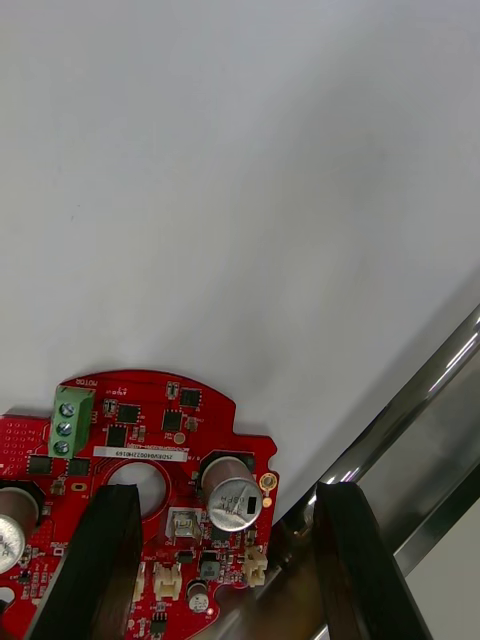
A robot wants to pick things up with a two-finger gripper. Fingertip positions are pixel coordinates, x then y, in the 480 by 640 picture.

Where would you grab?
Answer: [[167, 513], [281, 455]]

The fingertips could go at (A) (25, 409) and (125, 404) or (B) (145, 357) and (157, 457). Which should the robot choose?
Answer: A

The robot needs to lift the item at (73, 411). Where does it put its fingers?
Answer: [[16, 419], [133, 416]]

